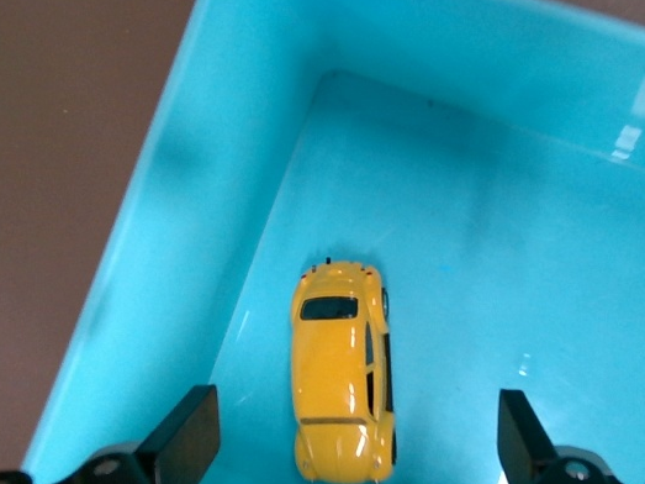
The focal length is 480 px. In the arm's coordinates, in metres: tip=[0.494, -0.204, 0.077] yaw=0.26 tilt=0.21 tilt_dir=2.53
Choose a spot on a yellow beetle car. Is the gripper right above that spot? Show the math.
Yellow beetle car: at (343, 396)
Where the gripper would land: (388, 358)
Gap right in the picture ≈ -0.018 m
Gap up in the picture ≈ -0.012 m
Picture right, in the arm's axes = (cos(yaw), sin(yaw)) = (cos(0.26), sin(0.26)) = (0.966, 0.257)
Picture up, in the arm's axes = (-sin(yaw), cos(yaw)) = (-0.257, 0.966)
Move = gap right × picture right + gap up × picture up = -0.018 × (0.966, 0.257) + (-0.012) × (-0.257, 0.966) = (-0.014, -0.016) m
New position = tip + move = (0.494, -0.204) + (-0.014, -0.016) = (0.480, -0.220) m
Length of the move = √((-0.014)² + (-0.016)²) = 0.021 m
Lined up (within 0.02 m)? 0.021 ≥ 0.02, so no
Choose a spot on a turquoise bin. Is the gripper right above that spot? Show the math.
Turquoise bin: at (556, 177)
Where the gripper would land: (388, 358)
Gap right in the picture ≈ 0.083 m
Gap up in the picture ≈ 0.087 m
Picture right, in the arm's axes = (cos(yaw), sin(yaw)) = (cos(0.26), sin(0.26)) = (0.966, 0.257)
Picture up, in the arm's axes = (-sin(yaw), cos(yaw)) = (-0.257, 0.966)
Move = gap right × picture right + gap up × picture up = 0.083 × (0.966, 0.257) + 0.087 × (-0.257, 0.966) = (0.058, 0.105) m
New position = tip + move = (0.494, -0.204) + (0.058, 0.105) = (0.552, -0.099) m
Length of the move = √(0.058² + 0.105²) = 0.120 m
Lined up (within 0.02 m)? 0.120 ≥ 0.02, so no
